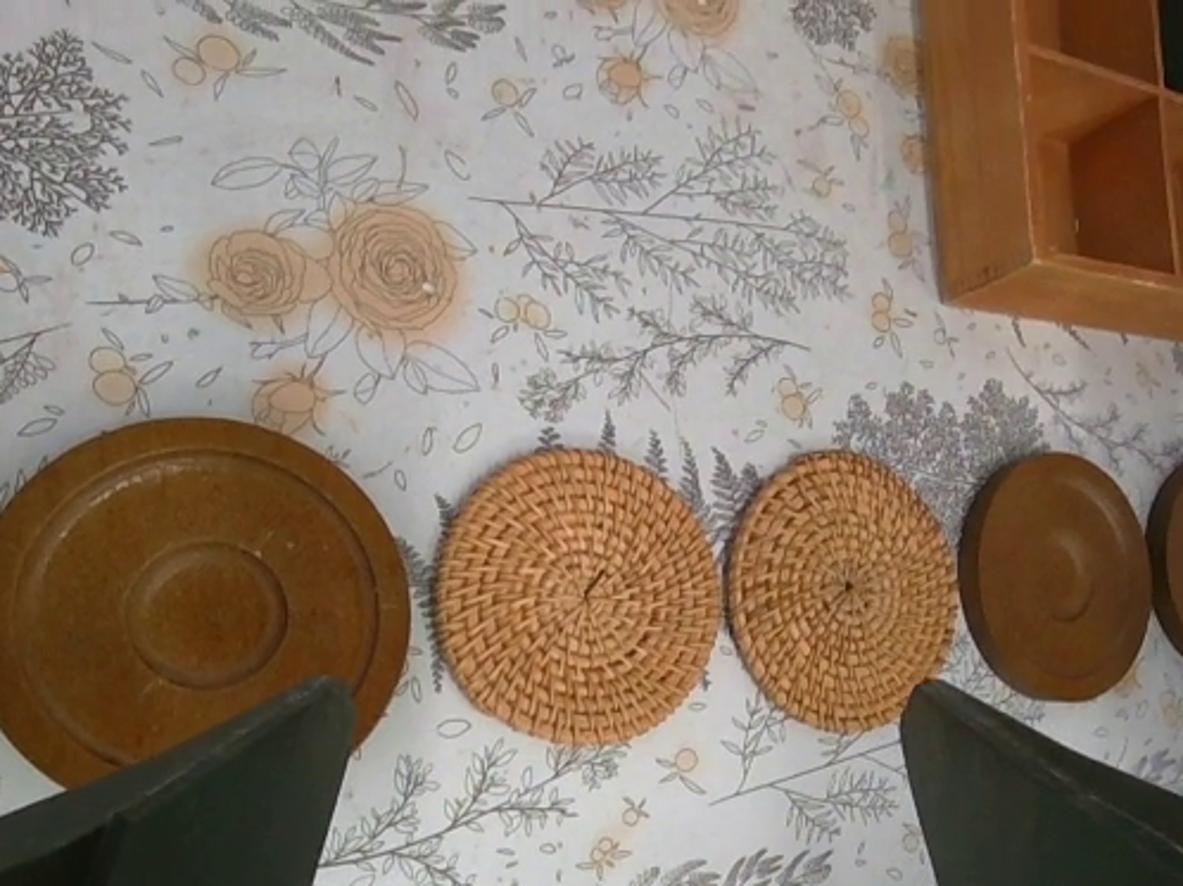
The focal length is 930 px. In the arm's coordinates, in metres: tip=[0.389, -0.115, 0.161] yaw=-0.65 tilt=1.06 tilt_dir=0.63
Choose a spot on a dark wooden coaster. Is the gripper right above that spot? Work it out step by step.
Dark wooden coaster: pixel (191, 568)
Spot straight below the gripper: (408, 695)
Offset right in the image ≈ -0.062 m
Offset up in the image ≈ 0.033 m
Image right, in the arm's axes = (cos(yaw), sin(yaw)) = (cos(-0.65), sin(-0.65)) = (0.796, -0.605)
Image up, in the arm's axes = (-sin(yaw), cos(yaw)) = (0.605, 0.796)
Move = offset right · image right + offset up · image up = -0.062 · (0.796, -0.605) + 0.033 · (0.605, 0.796) = (-0.029, 0.064) m
Target = tip + move = (0.389, -0.115) + (-0.029, 0.064) = (0.360, -0.051) m
Distance to move = √((-0.029)² + 0.064²) = 0.070 m
Lined up (within 0.02 m)? 0.070 ≥ 0.02, so no
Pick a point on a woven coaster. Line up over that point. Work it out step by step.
Woven coaster: pixel (576, 587)
Spot straight below the gripper: (408, 695)
Offset right in the image ≈ 0.052 m
Offset up in the image ≈ 0.034 m
Image right, in the arm's axes = (cos(yaw), sin(yaw)) = (cos(-0.65), sin(-0.65)) = (0.796, -0.605)
Image up, in the arm's axes = (-sin(yaw), cos(yaw)) = (0.605, 0.796)
Move = offset right · image right + offset up · image up = 0.052 · (0.796, -0.605) + 0.034 · (0.605, 0.796) = (0.062, -0.004) m
Target = tip + move = (0.389, -0.115) + (0.062, -0.004) = (0.451, -0.119) m
Distance to move = √(0.062² + (-0.004)²) = 0.062 m
Lined up before moving (within 0.02 m)? 0.062 ≥ 0.02, so no
